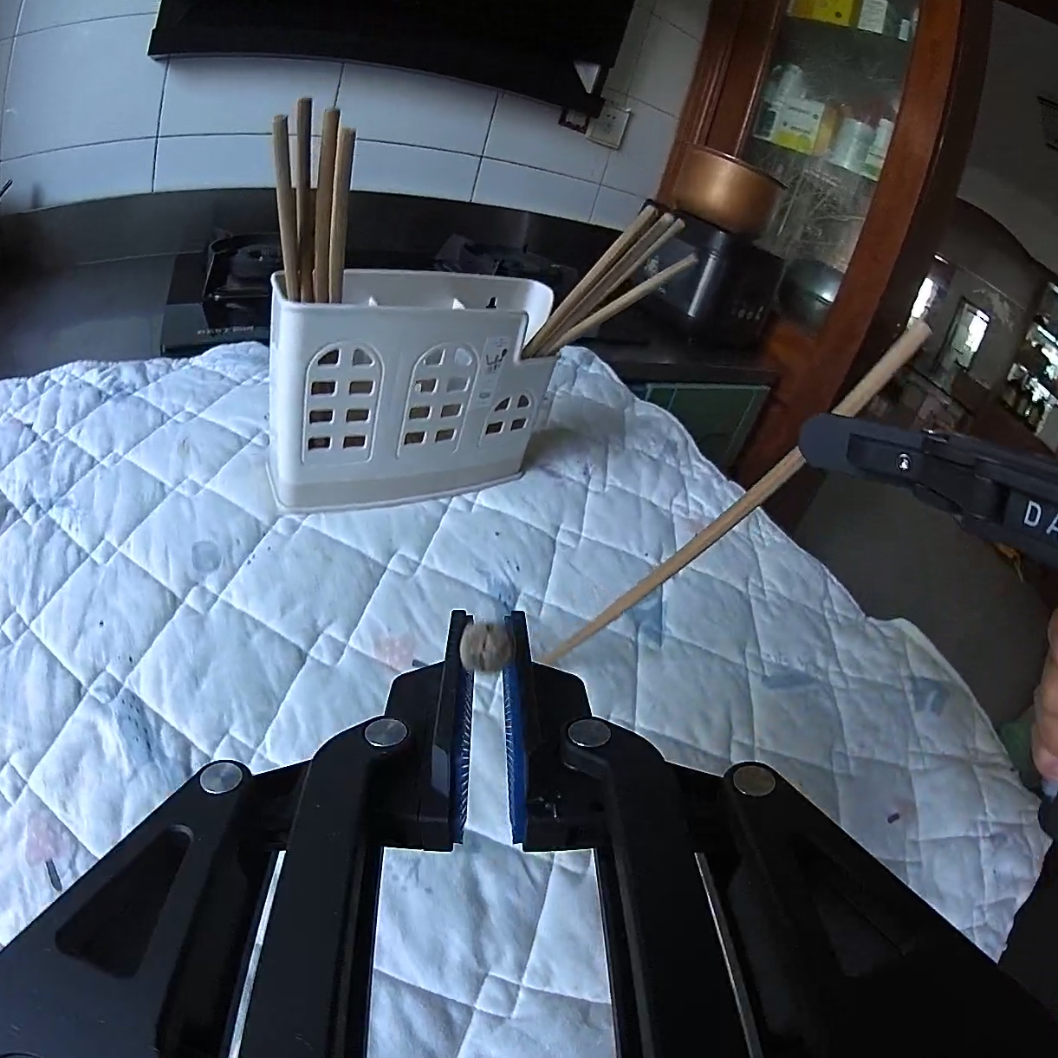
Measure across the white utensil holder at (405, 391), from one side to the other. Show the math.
Real size ≈ 15.5 cm
Edges: (411, 500), (413, 272)
Size in pixels = √((413 − 411)² + (500 − 272)²) = 228 px
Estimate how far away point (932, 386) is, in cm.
421.9
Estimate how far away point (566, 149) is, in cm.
102.5
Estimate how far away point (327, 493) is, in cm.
33.6
